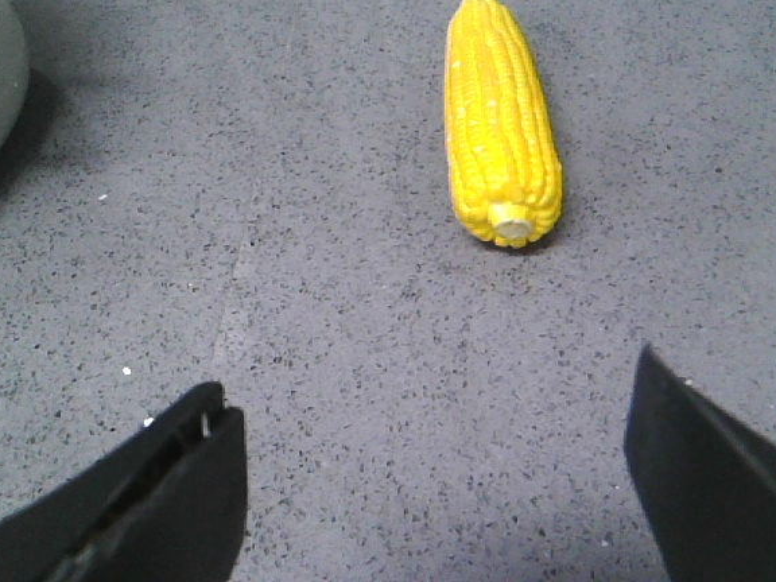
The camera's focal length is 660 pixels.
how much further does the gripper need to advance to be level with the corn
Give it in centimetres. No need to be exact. 21 centimetres.
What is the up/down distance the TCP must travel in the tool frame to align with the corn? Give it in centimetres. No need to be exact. 2 centimetres up.
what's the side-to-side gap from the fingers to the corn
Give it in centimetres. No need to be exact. 3 centimetres to the right.
